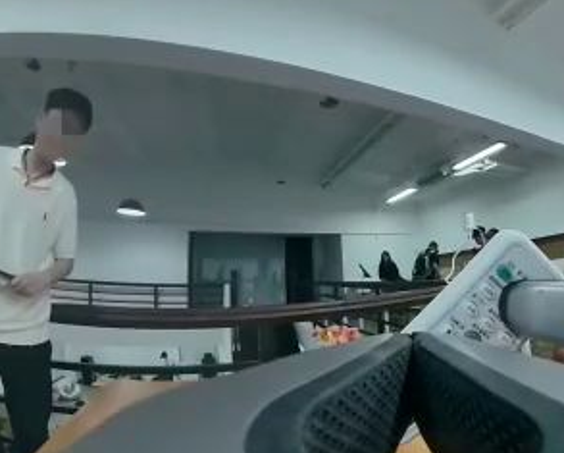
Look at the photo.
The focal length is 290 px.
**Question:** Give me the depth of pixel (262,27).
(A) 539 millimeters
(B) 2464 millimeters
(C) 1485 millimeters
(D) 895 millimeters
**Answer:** C

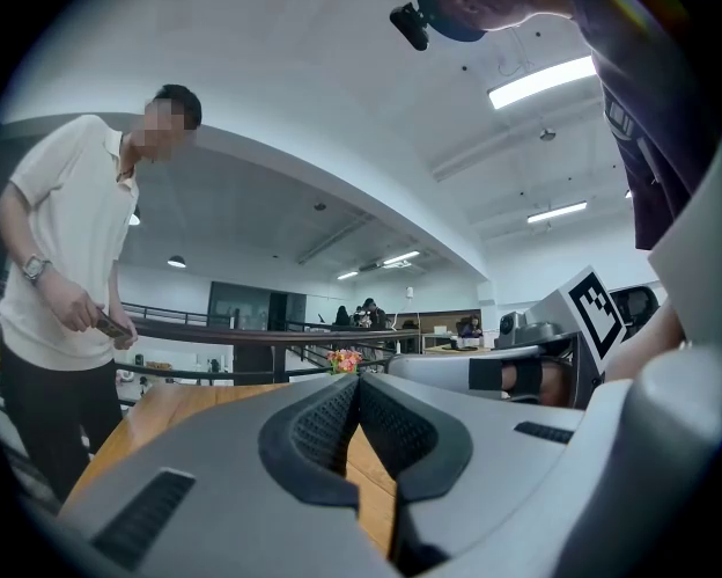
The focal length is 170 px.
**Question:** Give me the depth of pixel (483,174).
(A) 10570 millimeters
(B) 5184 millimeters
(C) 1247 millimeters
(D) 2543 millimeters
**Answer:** D

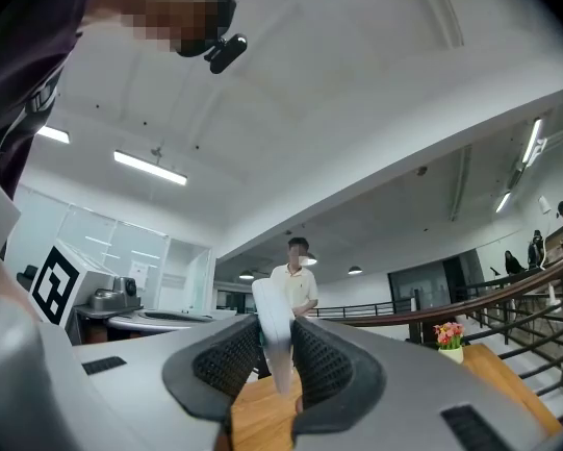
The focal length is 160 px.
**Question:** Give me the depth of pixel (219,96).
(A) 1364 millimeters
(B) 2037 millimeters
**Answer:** B

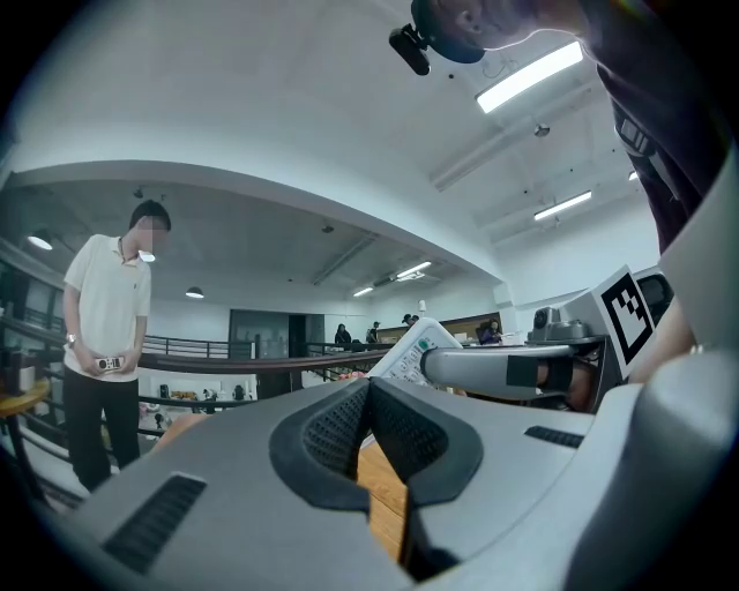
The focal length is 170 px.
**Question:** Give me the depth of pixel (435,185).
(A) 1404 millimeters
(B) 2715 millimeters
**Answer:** B

